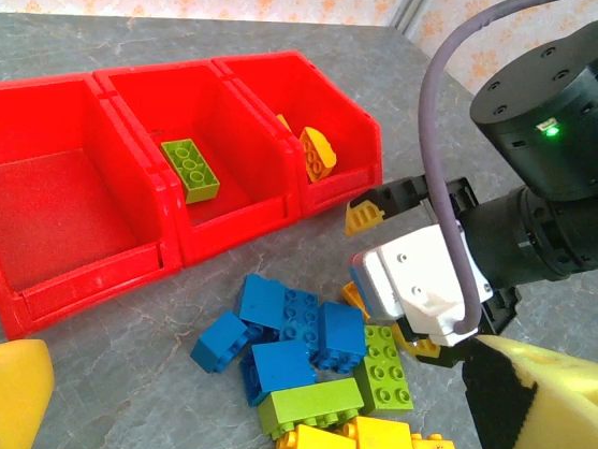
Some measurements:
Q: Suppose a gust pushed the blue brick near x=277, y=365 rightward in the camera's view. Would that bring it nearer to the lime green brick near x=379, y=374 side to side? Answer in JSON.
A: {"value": "yes"}
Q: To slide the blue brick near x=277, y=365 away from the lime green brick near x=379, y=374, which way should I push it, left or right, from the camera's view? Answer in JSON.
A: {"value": "left"}
